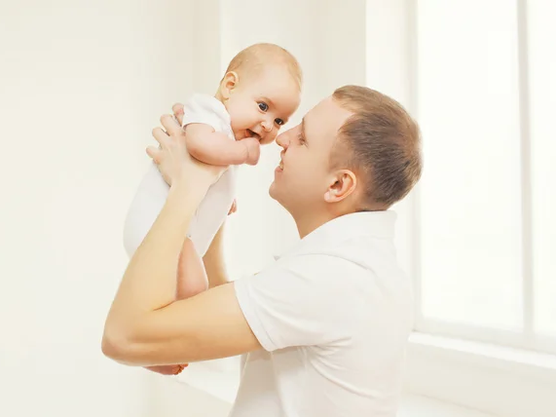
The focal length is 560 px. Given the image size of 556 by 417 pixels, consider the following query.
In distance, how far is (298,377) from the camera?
105 centimetres

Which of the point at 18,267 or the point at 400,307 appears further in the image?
the point at 18,267

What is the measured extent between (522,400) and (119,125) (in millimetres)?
1832

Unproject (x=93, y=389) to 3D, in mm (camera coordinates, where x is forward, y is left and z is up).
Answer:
(2313, 760, -746)

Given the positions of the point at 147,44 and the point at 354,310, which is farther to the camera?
the point at 147,44

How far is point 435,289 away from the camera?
218 cm

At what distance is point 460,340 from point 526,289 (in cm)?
31

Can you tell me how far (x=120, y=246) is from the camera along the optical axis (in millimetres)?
2379

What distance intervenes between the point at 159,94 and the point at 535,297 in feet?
5.71

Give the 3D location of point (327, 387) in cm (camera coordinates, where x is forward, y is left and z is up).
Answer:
(103, -9, -33)

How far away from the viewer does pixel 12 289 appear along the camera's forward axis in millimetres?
2127

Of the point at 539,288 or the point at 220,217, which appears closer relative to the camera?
the point at 220,217

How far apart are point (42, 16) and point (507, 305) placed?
207 cm

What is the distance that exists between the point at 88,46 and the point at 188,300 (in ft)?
5.56

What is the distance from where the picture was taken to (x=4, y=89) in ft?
6.98

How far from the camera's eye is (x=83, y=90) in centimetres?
230

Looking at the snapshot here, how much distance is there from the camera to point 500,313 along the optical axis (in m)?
1.95

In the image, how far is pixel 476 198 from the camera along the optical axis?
6.72 feet

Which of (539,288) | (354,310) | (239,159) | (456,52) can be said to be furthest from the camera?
(456,52)

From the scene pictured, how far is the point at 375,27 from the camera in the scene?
2.11 m

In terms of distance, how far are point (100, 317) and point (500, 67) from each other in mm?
1828

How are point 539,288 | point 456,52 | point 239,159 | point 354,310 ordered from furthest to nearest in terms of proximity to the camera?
point 456,52, point 539,288, point 239,159, point 354,310

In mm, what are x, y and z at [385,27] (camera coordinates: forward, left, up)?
(2154, -413, 697)
